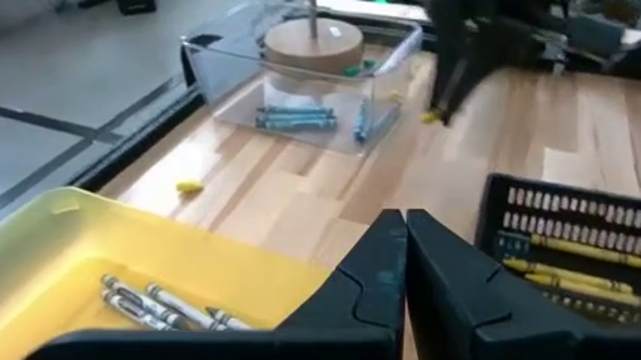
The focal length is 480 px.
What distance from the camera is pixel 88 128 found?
230.3 cm

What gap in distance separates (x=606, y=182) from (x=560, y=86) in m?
0.21

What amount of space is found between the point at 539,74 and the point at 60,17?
3770mm

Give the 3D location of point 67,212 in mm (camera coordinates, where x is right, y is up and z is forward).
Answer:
(-198, -25, 397)

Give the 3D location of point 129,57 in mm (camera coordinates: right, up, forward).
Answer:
(-1127, 736, 2919)

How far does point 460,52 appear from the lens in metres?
0.32

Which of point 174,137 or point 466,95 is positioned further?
point 174,137

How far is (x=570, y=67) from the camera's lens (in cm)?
64.2

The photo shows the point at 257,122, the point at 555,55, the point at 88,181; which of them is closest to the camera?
the point at 88,181

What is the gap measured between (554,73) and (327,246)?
1.454 feet

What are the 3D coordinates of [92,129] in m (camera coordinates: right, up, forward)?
(-1.039, 0.235, 2.287)

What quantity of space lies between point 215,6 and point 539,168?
3478 mm

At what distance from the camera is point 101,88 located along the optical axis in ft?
8.59

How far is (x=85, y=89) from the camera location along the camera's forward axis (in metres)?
2.61

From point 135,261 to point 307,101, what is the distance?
0.23 metres

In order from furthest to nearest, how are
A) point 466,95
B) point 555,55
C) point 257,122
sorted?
point 555,55
point 257,122
point 466,95

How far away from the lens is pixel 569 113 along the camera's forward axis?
55.9 cm

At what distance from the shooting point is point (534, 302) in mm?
63

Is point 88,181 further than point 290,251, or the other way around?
point 88,181

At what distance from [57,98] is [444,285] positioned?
2863 mm

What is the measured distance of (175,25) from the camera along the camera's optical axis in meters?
3.29

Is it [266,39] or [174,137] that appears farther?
[266,39]

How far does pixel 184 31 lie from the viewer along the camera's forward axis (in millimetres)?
3208
